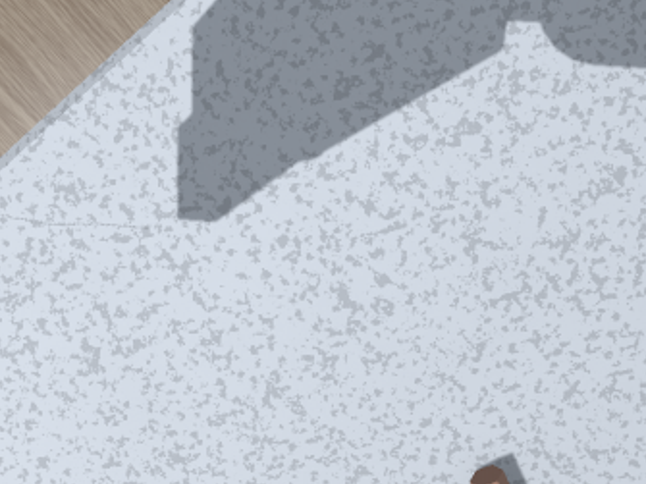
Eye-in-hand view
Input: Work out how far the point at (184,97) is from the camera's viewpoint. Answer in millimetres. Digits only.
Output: 168
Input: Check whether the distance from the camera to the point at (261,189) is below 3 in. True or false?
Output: False
